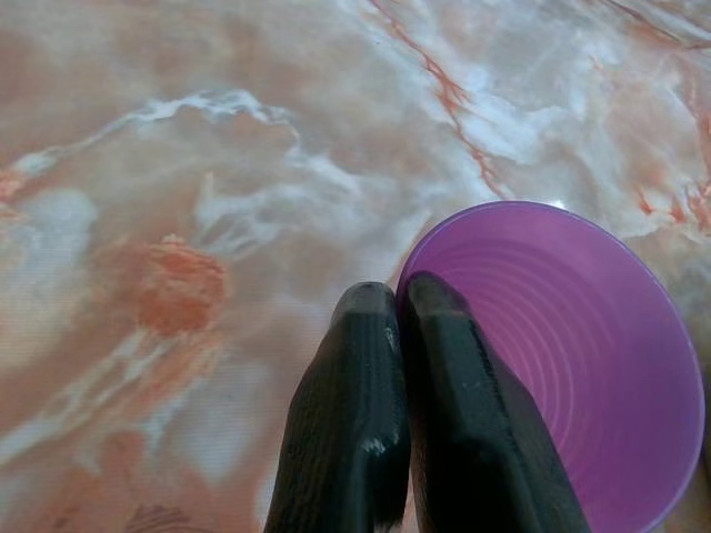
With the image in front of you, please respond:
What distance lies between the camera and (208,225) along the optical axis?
0.189 m

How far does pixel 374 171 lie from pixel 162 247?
0.108 meters

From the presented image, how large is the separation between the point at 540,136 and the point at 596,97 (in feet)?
0.246

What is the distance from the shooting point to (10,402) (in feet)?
0.464

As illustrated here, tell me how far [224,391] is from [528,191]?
0.188 m

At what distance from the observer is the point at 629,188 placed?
26.8 cm

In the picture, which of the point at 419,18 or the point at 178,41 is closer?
the point at 178,41

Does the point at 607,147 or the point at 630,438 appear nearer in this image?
the point at 630,438

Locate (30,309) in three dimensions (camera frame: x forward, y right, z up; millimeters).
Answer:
(156, -117, -15)

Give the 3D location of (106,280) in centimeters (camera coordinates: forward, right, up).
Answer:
(16.7, -9.6, -0.5)

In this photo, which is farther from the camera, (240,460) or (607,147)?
(607,147)

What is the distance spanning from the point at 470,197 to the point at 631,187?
112mm

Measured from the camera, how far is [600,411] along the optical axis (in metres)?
0.122

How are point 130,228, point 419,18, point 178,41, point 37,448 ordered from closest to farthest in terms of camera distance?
point 37,448
point 130,228
point 178,41
point 419,18

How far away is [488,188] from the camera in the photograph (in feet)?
0.793

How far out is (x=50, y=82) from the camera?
20.6cm

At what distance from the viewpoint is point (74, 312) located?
0.522 ft

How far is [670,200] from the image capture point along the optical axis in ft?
0.890

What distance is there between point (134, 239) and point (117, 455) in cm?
8.2

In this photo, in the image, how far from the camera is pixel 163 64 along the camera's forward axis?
0.228 m

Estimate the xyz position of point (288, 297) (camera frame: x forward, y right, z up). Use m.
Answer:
(0.182, -0.030, -0.012)

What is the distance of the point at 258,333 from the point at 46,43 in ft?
0.602

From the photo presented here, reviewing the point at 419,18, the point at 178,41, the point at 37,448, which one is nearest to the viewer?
the point at 37,448
